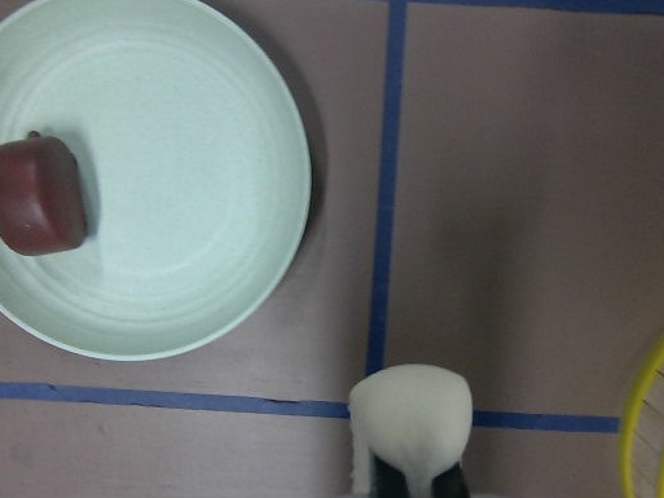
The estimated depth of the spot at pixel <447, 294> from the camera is 34.1 cm.
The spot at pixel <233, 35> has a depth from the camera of 30.9 cm.
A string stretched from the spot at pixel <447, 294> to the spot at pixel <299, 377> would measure 9.9 cm.
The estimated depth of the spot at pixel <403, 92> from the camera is 32.9 cm.
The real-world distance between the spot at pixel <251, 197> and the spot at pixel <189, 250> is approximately 4.7 cm.
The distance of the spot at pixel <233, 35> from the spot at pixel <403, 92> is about 9.4 cm.
